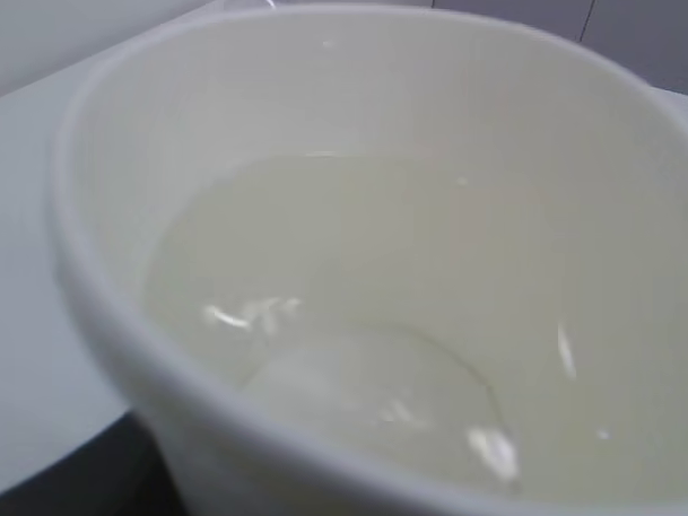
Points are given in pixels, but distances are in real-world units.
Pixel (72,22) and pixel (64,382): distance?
The distance is about 39.3 cm.
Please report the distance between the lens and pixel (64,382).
26.9 cm.
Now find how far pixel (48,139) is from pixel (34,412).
About 25.6 cm, straight-line.
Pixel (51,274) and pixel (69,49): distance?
approx 30.7 cm
